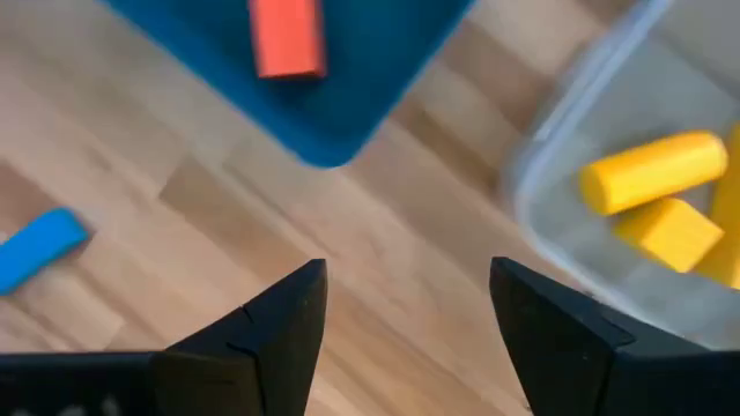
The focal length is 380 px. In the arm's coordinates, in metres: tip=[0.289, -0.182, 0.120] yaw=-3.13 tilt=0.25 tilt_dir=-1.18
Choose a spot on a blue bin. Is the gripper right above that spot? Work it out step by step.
Blue bin: at (322, 114)
Spot straight below the gripper: (414, 211)
Error right in the picture ≈ -0.057 m
Error up in the picture ≈ 0.060 m
Picture right, in the arm's axes = (cos(yaw), sin(yaw)) = (cos(-3.13), sin(-3.13)) = (-1.000, -0.012)
Picture up, in the arm's axes = (-sin(yaw), cos(yaw)) = (0.012, -1.000)
Move = error right · picture right + error up · picture up = -0.057 · (-1.000, -0.012) + 0.060 · (0.012, -1.000) = (0.058, -0.059) m
New position = tip + move = (0.289, -0.182) + (0.058, -0.059) = (0.347, -0.241) m
Length of the move = √(0.058² + (-0.059)²) = 0.083 m
Lined up (within 0.02 m)? 0.083 ≥ 0.02, so no
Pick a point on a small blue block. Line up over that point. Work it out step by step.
Small blue block: at (54, 232)
Spot straight below the gripper: (414, 211)
Error right in the picture ≈ -0.231 m
Error up in the picture ≈ -0.014 m
Picture right, in the arm's axes = (cos(yaw), sin(yaw)) = (cos(-3.13), sin(-3.13)) = (-1.000, -0.012)
Picture up, in the arm's axes = (-sin(yaw), cos(yaw)) = (0.012, -1.000)
Move = error right · picture right + error up · picture up = -0.231 · (-1.000, -0.012) + (-0.014) · (0.012, -1.000) = (0.231, 0.017) m
New position = tip + move = (0.289, -0.182) + (0.231, 0.017) = (0.520, -0.165) m
Length of the move = √(0.231² + 0.017²) = 0.232 m
Already lined up (within 0.02 m)? 0.232 ≥ 0.02, so no
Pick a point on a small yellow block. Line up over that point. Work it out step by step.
Small yellow block: at (666, 229)
Spot straight below the gripper: (414, 211)
Error right in the picture ≈ 0.134 m
Error up in the picture ≈ -0.005 m
Picture right, in the arm's axes = (cos(yaw), sin(yaw)) = (cos(-3.13), sin(-3.13)) = (-1.000, -0.012)
Picture up, in the arm's axes = (-sin(yaw), cos(yaw)) = (0.012, -1.000)
Move = error right · picture right + error up · picture up = 0.134 · (-1.000, -0.012) + (-0.005) · (0.012, -1.000) = (-0.134, 0.003) m
New position = tip + move = (0.289, -0.182) + (-0.134, 0.003) = (0.155, -0.179) m
Length of the move = √((-0.134)² + 0.003²) = 0.134 m
Already lined up (within 0.02 m)? 0.134 ≥ 0.02, so no
